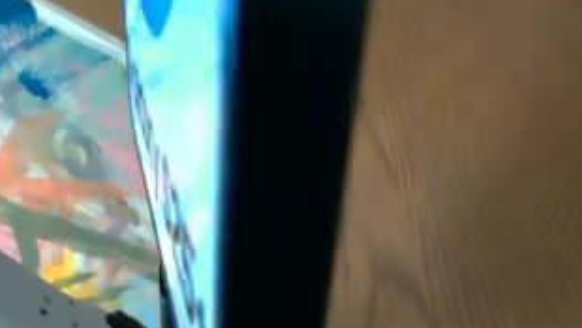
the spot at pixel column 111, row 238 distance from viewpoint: 119.8 cm.
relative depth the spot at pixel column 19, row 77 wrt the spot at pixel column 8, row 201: -17.6 cm.
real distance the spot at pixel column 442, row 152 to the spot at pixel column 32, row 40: 67.4 cm.
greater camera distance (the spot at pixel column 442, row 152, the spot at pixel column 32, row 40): The spot at pixel column 32, row 40.
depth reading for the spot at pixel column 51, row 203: 112.6 cm.
